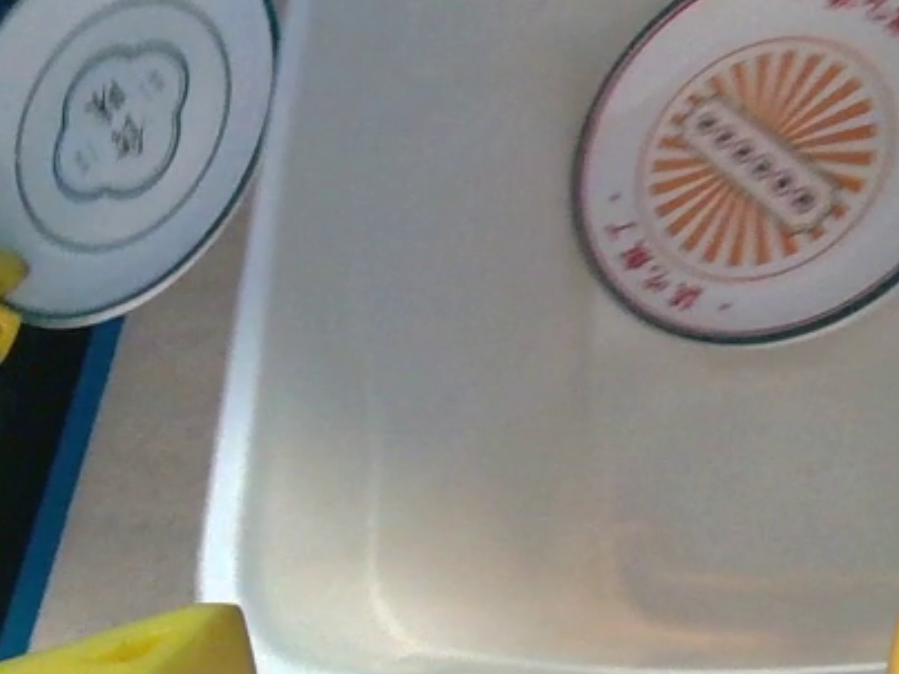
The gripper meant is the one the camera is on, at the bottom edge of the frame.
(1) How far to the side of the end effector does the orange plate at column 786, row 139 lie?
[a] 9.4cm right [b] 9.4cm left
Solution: a
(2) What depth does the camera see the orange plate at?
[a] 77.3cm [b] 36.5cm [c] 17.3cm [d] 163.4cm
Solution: b
